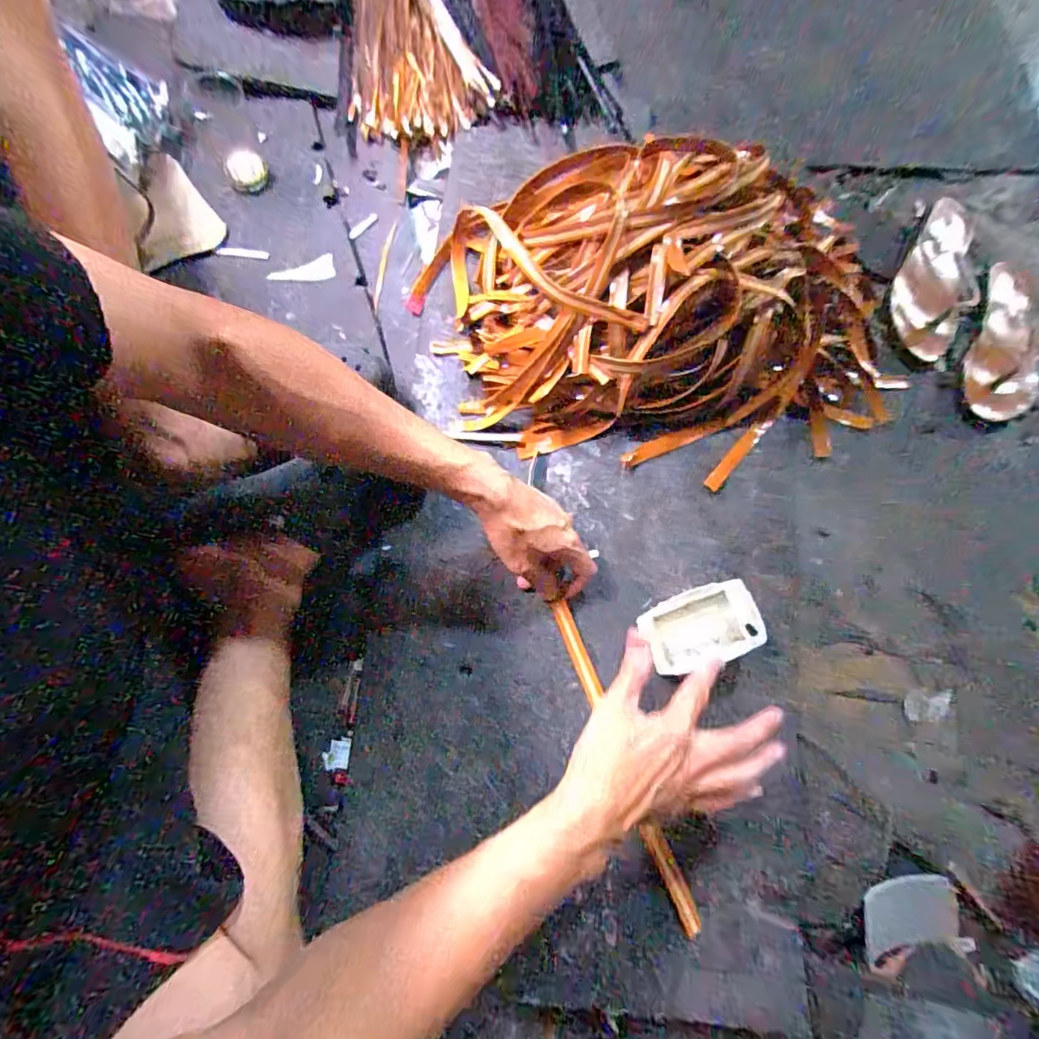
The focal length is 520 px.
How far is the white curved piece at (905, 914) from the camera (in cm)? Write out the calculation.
Opposite edges: (863, 919), (959, 919)
Real span: about 9.1 cm
Apparent span = 959 - 863 = 96 px
Depth = focal length * real span / apparent span = 520 * 9.1 / 96 = 49.3 cm
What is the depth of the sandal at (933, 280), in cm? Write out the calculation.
Opposite edges: (969, 221), (904, 349)
Real span: about 18.3 cm
Apparent span = sqrt((969 - 904)^2 + (349 - 221)^2) = 144 px
Depth = focal length * real span / apparent span = 520 * 18.3 / 144 = 66.1 cm
